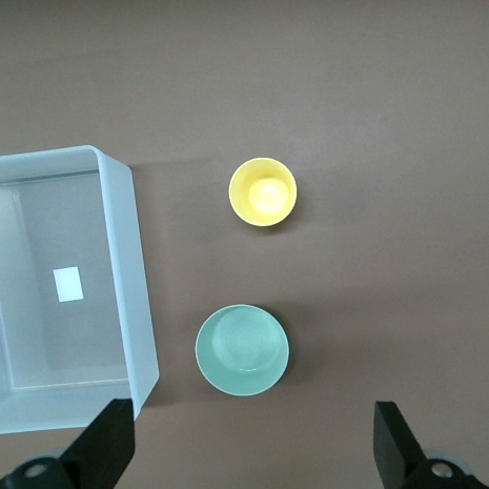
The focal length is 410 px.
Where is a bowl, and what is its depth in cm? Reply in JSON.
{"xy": [242, 343], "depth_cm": 56.2}
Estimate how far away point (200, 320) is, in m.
0.561
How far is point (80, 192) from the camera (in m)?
0.550
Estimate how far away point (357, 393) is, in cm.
56.1
